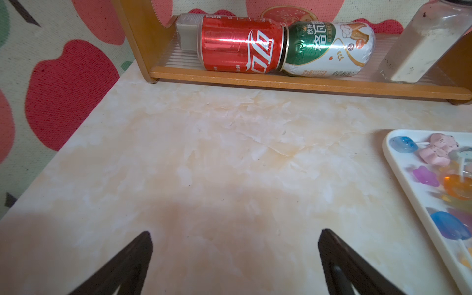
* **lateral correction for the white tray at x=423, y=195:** right by 19.4 cm
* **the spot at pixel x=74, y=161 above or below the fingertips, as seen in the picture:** above
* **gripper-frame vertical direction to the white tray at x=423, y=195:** down
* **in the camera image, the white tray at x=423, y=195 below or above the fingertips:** above
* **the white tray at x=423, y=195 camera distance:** 16.7 cm
